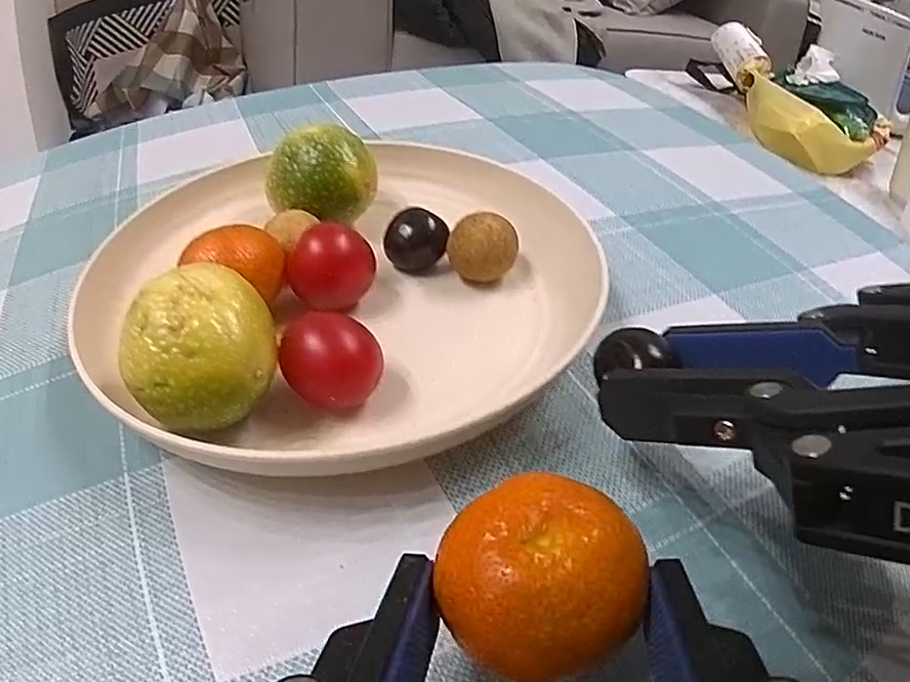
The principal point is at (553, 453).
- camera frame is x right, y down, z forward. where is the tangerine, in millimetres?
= [0, 29, 107]
